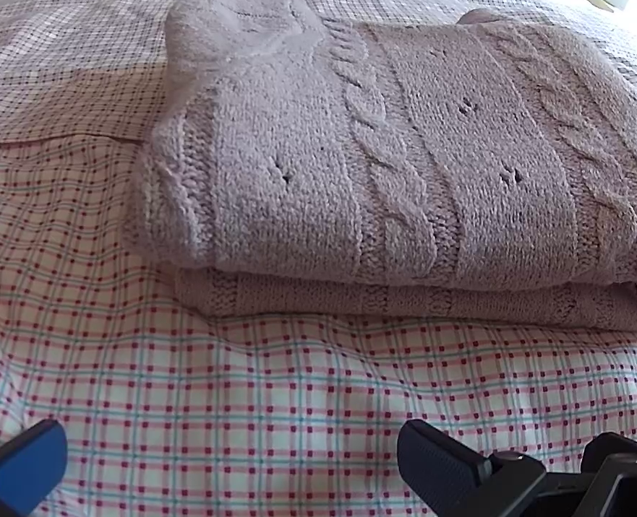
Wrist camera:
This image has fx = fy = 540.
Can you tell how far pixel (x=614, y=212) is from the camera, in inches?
6.5 in
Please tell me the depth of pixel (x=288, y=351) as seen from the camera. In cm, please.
17.2 cm
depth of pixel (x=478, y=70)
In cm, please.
22.6 cm
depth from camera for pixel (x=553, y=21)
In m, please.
0.523 m
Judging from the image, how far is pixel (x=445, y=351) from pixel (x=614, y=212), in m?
0.078 m
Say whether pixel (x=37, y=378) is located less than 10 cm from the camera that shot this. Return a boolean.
False
